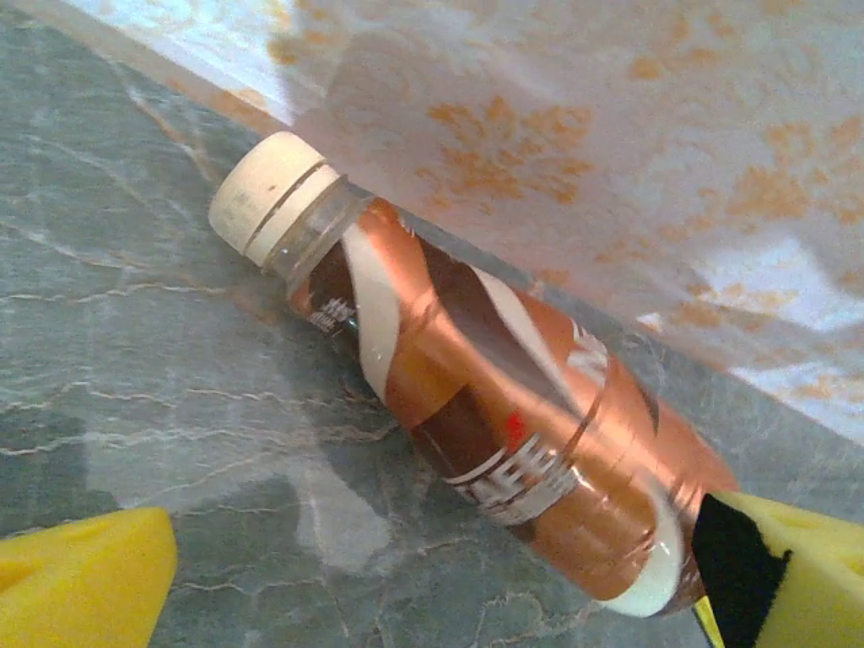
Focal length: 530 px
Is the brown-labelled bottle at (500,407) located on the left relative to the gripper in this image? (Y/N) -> N
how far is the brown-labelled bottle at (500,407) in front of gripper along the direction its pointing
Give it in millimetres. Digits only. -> 36
